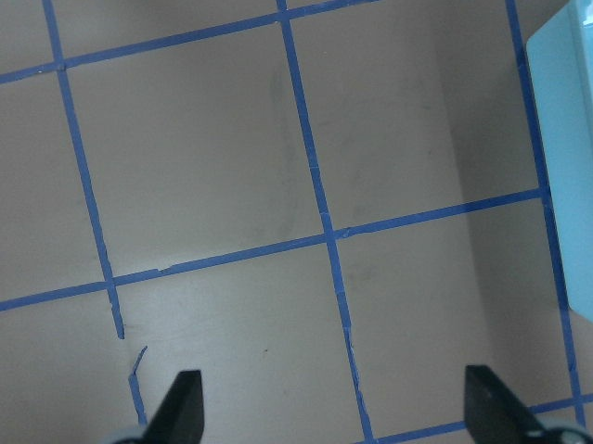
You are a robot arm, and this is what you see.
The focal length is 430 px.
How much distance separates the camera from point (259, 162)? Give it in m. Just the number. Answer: 0.462
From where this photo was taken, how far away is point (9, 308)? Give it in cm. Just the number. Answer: 47.5
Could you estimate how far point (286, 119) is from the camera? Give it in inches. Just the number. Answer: 18.1
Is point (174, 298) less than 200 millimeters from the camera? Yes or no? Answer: no
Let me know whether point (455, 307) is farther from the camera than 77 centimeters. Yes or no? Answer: no
